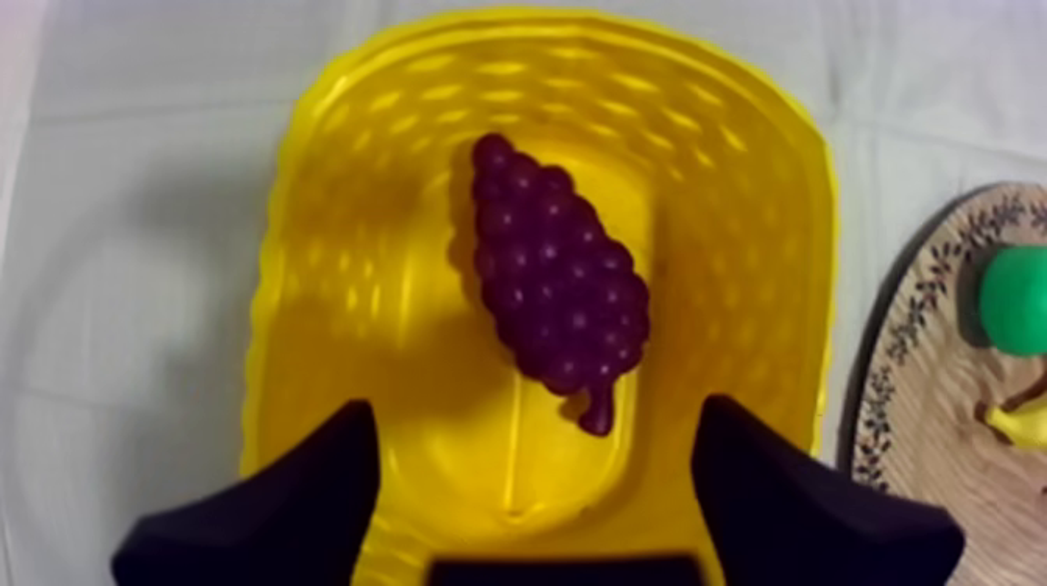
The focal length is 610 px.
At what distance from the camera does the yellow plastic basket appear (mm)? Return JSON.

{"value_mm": 251}

